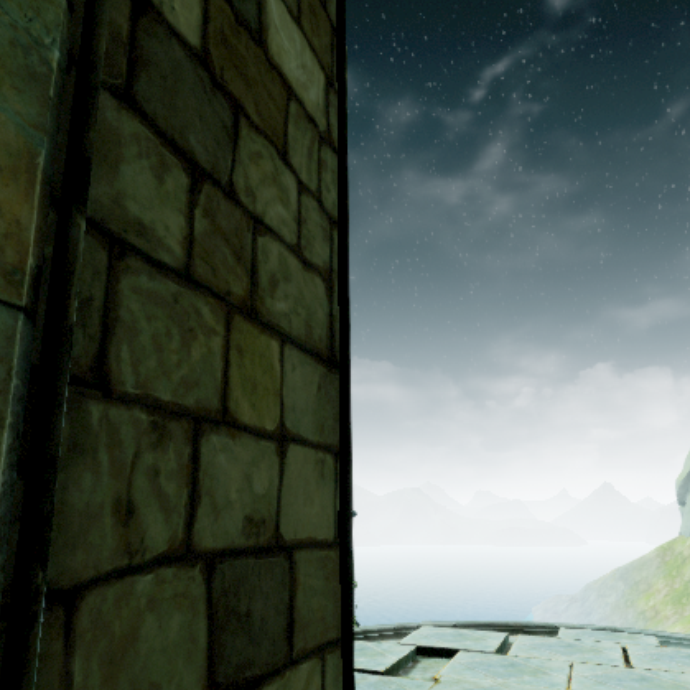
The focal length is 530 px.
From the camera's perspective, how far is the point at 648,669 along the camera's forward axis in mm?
3920

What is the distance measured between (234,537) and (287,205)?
5.56ft

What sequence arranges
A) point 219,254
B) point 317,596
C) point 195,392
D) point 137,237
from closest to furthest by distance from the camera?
1. point 137,237
2. point 195,392
3. point 219,254
4. point 317,596

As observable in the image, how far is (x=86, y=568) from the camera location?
1.36 metres

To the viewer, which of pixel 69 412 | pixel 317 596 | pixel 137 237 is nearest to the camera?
pixel 69 412

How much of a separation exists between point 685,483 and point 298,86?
269 feet

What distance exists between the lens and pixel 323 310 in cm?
305

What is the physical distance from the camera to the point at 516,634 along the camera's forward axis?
5586mm

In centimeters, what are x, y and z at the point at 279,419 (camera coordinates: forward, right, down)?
(240, -31, 35)

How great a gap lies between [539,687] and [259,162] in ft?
12.2

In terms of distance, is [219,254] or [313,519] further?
[313,519]

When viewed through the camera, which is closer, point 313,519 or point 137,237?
point 137,237

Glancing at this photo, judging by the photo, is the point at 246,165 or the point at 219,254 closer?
the point at 219,254

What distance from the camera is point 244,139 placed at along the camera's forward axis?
8.34 ft

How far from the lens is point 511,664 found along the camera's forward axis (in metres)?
4.05

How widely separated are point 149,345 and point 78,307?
28 centimetres

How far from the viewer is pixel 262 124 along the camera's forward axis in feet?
8.89

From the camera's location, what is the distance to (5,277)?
1.26 m

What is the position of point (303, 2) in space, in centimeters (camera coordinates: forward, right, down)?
(342, -26, -204)

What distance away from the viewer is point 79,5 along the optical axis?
1.71 metres

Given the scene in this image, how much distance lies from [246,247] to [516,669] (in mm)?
3780

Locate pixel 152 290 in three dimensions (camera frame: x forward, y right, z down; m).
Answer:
(1.79, -0.65, -0.17)

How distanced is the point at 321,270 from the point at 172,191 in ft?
4.07
